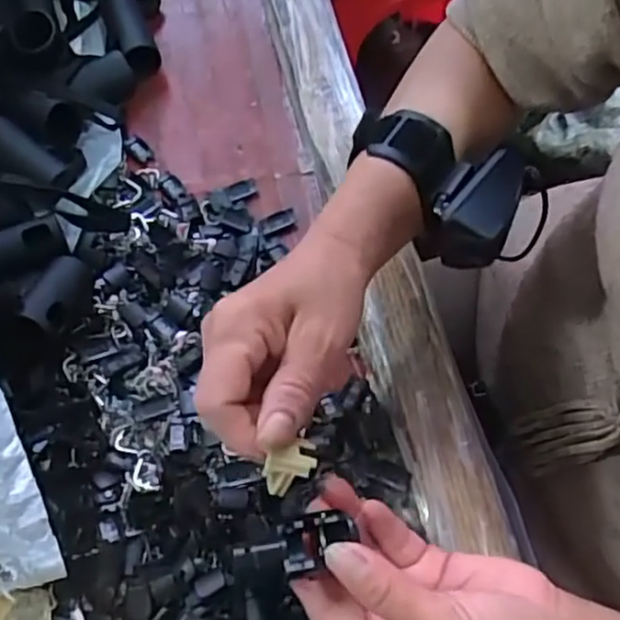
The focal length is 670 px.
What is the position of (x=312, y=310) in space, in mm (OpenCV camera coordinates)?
(1, 0, 286)

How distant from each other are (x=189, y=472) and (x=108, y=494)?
49 mm

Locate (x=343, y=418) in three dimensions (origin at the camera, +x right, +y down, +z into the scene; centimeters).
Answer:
(1.9, 6.3, 38.7)

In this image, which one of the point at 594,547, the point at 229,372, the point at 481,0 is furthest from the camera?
the point at 594,547

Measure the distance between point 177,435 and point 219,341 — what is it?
0.405 feet

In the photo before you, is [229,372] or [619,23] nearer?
[229,372]

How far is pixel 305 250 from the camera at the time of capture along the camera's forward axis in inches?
12.20

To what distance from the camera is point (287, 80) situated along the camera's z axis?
496 mm

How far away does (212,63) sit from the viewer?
51.9 cm

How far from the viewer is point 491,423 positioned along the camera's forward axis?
1.734 feet

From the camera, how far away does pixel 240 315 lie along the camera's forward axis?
27.7 cm

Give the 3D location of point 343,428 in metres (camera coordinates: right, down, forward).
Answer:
(0.019, 0.069, 0.386)

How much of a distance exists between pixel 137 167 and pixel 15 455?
0.765ft

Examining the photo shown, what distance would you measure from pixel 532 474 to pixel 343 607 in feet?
0.593

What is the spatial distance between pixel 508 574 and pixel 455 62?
260 mm

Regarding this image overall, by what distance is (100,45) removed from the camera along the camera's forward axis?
509 mm

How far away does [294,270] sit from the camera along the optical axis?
11.80 inches

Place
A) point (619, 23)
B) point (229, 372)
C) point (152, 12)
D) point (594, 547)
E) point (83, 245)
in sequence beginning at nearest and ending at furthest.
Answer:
point (229, 372) → point (619, 23) → point (594, 547) → point (83, 245) → point (152, 12)

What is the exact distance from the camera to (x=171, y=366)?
40.0cm

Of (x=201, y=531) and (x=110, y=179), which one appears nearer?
(x=201, y=531)

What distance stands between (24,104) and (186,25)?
154 mm

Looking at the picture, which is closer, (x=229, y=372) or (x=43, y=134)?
(x=229, y=372)

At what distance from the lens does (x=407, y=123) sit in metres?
0.346
